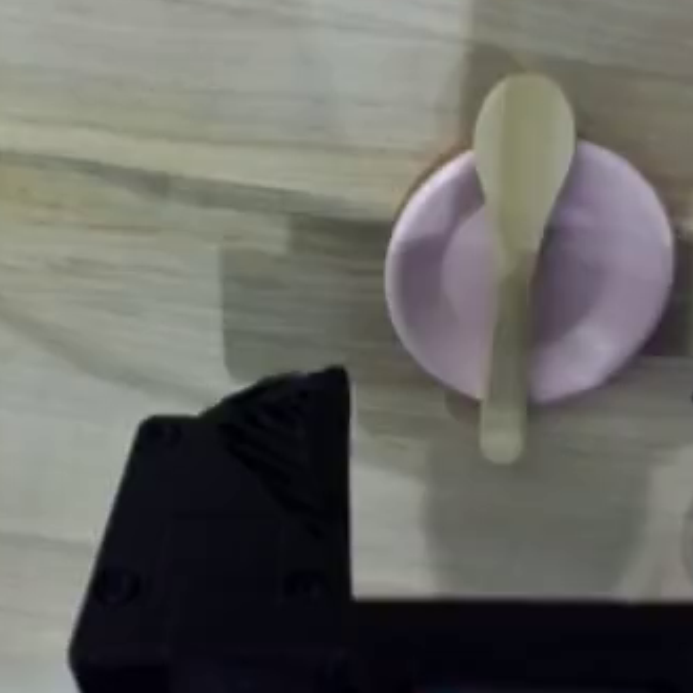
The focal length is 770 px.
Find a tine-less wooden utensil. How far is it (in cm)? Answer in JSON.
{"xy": [523, 127], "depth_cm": 19.2}
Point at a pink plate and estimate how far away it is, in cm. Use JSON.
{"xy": [603, 274], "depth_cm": 21.4}
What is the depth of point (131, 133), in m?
0.213
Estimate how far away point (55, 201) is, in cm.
22.3
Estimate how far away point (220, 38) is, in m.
0.202
